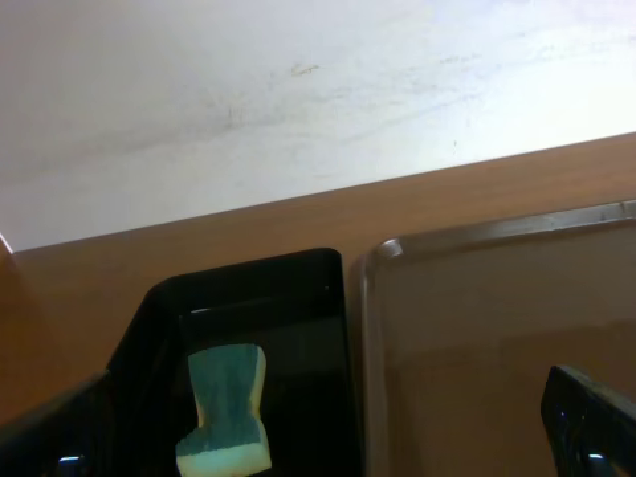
Sideways and up-down adjustment to point the claw at the green sponge @ <225, 404>? I need it in centimetres.
=> Left: 7.2 centimeters, down: 15.1 centimeters
The small black tray @ <308, 285> sits on which side of the fingers, left or right?
=> Left
How far does the TCP still need to travel forward to reach the level of the small black tray @ <308, 285>? I need it in centimetres.
=> Approximately 28.2 centimeters
Along the gripper's forward direction, how far do the fingertips have left to the green sponge @ <225, 404>? I need it in centimetres.
=> Approximately 13.5 centimeters
